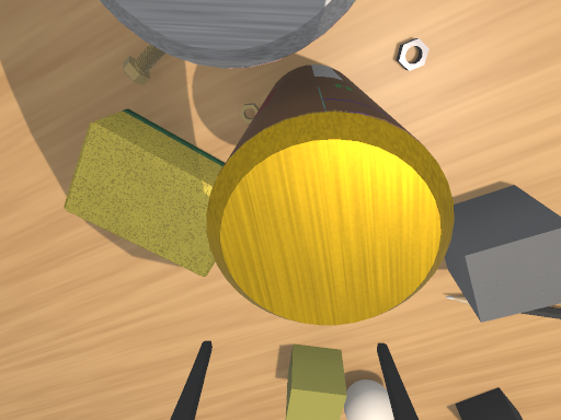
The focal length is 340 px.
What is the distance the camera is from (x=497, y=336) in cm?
25.5

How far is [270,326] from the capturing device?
0.265 meters

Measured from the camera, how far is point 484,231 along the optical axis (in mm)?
177

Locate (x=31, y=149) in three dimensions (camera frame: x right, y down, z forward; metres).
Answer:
(-0.155, -0.038, 0.209)

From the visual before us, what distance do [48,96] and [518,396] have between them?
0.413 m

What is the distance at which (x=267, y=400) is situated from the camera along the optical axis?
0.308 metres

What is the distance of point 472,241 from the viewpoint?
6.87 inches

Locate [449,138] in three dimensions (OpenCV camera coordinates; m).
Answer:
(0.096, -0.041, 0.190)

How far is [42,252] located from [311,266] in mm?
251

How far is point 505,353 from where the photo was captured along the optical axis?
0.263m

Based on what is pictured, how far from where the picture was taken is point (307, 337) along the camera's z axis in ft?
0.879

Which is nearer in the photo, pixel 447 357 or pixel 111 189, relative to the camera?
pixel 111 189

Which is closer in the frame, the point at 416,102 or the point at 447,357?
the point at 416,102

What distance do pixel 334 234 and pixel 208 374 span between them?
0.910 feet

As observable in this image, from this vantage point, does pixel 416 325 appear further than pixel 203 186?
Yes

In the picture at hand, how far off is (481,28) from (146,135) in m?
0.178

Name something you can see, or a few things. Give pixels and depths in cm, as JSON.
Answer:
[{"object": "sponge", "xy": [146, 188], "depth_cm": 17.3}, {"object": "block", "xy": [505, 254], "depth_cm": 16.6}, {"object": "cube", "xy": [316, 384], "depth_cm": 24.2}, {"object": "ball", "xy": [367, 401], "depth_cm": 25.7}, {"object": "can", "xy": [328, 205], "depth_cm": 6.5}, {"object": "bolt", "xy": [141, 65], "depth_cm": 17.3}]

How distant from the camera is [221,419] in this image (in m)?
0.325
